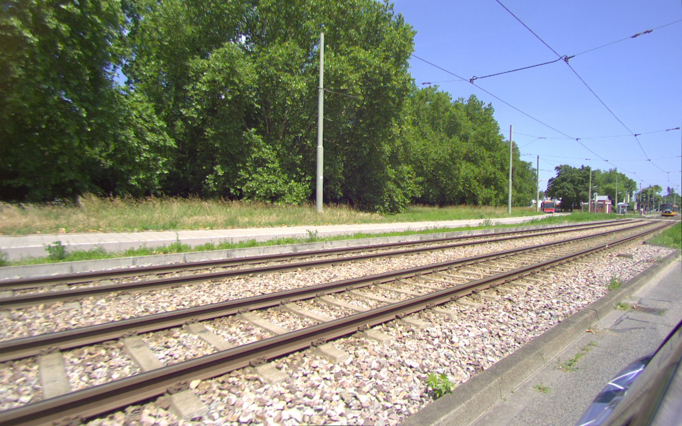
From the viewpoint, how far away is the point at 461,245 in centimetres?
1137

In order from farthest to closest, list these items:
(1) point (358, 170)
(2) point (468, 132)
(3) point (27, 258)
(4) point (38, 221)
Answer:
(2) point (468, 132)
(1) point (358, 170)
(4) point (38, 221)
(3) point (27, 258)

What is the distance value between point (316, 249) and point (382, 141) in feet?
69.5

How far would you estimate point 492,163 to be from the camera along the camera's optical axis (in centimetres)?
6434

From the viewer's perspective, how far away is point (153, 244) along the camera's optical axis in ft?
29.1

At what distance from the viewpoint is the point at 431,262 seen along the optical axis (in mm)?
8291

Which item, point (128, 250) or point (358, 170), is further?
point (358, 170)

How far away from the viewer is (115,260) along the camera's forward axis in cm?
693

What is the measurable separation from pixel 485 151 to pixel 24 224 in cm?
5977

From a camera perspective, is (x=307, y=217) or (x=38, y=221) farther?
(x=307, y=217)

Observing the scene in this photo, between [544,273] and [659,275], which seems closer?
[544,273]

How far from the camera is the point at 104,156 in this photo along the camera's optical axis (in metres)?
23.4

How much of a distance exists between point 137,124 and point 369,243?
48.5ft

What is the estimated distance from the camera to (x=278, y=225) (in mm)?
15036

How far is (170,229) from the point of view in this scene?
39.8 ft

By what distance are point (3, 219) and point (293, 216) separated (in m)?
10.1

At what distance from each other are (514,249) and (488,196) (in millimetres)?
56302

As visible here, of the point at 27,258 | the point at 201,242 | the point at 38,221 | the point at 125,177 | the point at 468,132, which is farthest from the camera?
the point at 468,132

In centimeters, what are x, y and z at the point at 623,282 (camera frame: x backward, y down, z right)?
(-659, 131, 537)

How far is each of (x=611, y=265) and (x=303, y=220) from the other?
37.8ft

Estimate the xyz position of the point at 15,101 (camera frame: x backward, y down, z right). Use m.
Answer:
(-11.55, -3.39, -10.50)

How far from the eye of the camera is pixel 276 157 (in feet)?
85.5

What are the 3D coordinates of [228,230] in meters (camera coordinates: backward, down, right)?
(-12.74, 0.76, -3.88)
